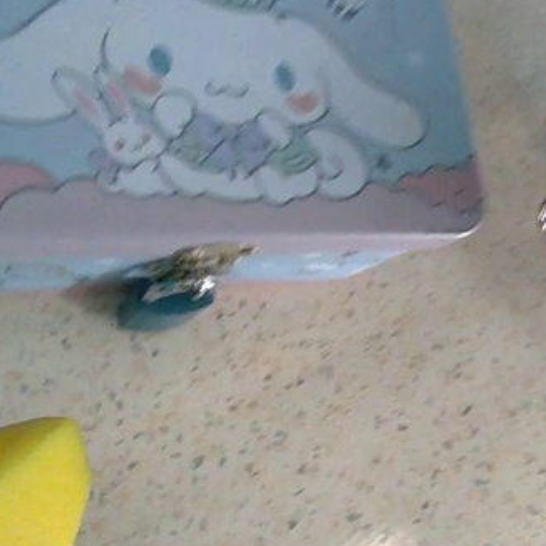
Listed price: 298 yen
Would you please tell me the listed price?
298 yen
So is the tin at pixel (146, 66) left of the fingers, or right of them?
left
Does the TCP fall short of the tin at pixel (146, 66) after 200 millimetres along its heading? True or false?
false
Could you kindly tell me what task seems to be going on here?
Possibly unlocking or opening a box
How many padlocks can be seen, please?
Just one
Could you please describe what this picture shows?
A pastel box decorated with a white, long-eared cartoon character sits on a speckled surface, with a small lock at its front and a yellow object in the corner.
